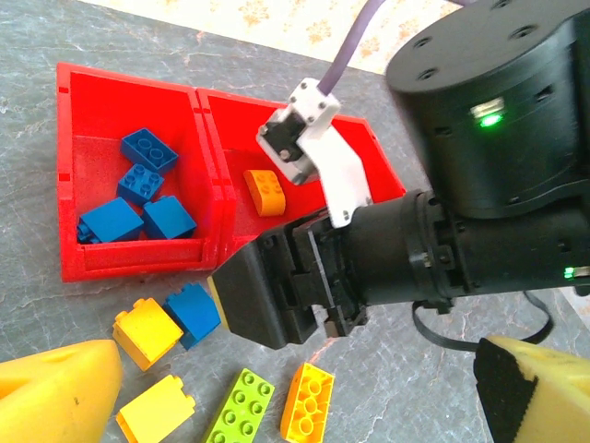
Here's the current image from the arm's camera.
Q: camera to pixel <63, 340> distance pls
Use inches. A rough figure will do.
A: 11 inches
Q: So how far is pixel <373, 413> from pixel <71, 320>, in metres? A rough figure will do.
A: 0.28 metres
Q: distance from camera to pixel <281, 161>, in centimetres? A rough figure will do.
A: 20 centimetres
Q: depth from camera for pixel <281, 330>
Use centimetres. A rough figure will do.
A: 19 centimetres
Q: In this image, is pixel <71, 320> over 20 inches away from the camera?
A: No
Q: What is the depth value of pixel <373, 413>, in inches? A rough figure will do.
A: 14 inches
